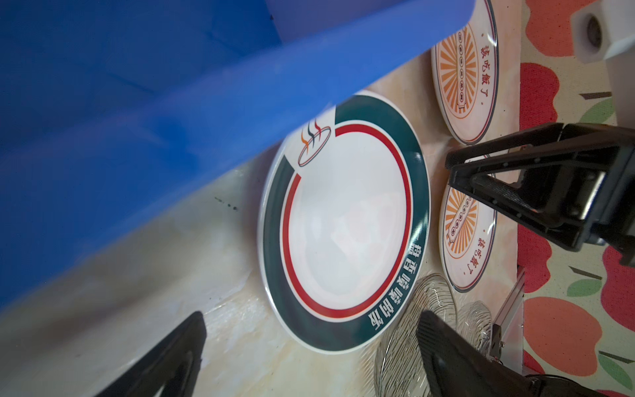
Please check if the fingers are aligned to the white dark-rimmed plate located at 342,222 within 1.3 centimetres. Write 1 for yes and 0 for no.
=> 0
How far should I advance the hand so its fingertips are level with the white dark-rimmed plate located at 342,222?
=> 9.1 centimetres
